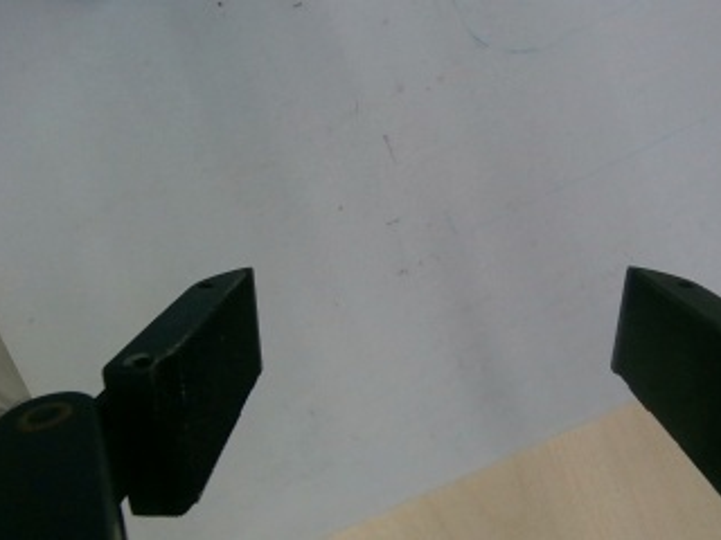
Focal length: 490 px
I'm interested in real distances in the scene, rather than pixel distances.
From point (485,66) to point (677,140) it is eleven centimetres.
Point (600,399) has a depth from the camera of twenty-six centimetres.
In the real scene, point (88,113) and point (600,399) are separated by thirty-two centimetres, point to point.
